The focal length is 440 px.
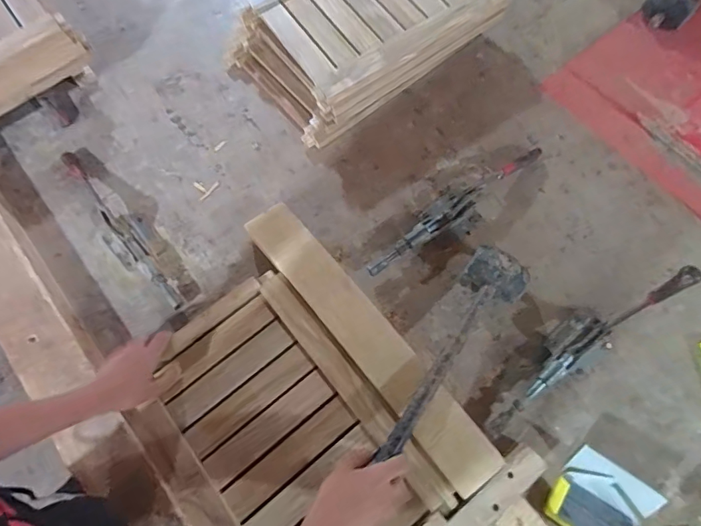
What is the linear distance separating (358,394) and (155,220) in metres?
0.495

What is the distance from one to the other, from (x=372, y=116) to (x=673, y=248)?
59.3 cm

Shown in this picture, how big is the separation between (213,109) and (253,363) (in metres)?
0.524

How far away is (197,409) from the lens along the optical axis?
0.669 meters

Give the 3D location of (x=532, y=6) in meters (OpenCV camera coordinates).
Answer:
(0.395, -0.555, 0.939)

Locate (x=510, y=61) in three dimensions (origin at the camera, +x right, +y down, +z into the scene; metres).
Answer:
(0.335, -0.421, 0.905)

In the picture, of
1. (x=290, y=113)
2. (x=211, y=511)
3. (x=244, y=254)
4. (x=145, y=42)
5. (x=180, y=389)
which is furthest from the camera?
(x=145, y=42)

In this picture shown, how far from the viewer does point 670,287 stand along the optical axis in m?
0.534

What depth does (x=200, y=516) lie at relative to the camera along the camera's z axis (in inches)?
24.15

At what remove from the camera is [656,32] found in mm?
903

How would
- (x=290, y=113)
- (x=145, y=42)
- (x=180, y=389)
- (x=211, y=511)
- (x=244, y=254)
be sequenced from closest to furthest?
(x=211, y=511)
(x=180, y=389)
(x=244, y=254)
(x=290, y=113)
(x=145, y=42)

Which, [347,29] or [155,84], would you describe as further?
[155,84]

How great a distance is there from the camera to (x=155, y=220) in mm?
827

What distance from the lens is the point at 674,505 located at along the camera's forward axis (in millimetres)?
602

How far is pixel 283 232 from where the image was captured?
0.744 meters

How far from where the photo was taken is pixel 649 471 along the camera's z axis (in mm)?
617

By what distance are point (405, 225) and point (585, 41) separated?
583 millimetres

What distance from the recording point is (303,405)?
662mm

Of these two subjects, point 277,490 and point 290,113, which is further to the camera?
point 290,113

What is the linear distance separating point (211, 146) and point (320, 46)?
0.922 feet

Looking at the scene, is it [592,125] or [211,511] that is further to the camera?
[592,125]

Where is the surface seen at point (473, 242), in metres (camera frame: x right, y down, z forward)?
(0.218, -0.036, 0.768)

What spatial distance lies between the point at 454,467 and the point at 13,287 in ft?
2.407
